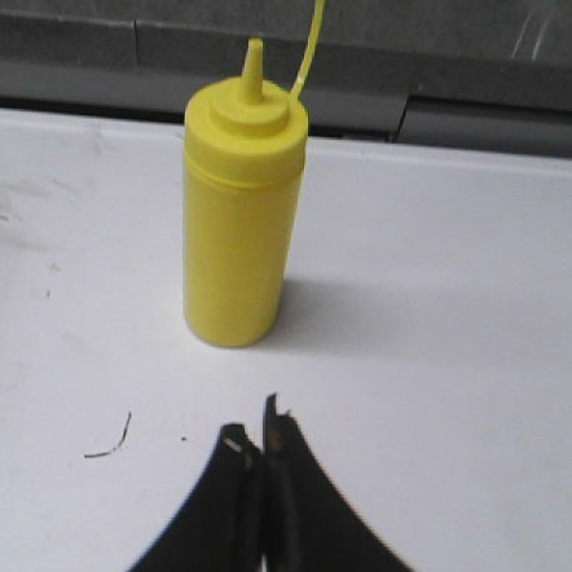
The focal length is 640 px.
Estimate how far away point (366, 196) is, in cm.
52.1
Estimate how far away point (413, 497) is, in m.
0.360
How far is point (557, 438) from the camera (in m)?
0.392
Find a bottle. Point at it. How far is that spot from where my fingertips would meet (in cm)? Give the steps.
Where the fingertips would meet: pixel (265, 470), depth: about 11.7 cm
Bottle: pixel (247, 126), depth: about 29.0 cm
Forward = object depth - fingertip depth = 29.0 - 11.7 = 17.3 cm
Right of the fingertips: about -0.3 cm
Down from the fingertips: about -10.9 cm
Total distance = sqrt(forward^2 + right^2 + down^2) = sqrt(17.3^2 + (-0.3)^2 + (-10.9)^2) = 20.4 cm
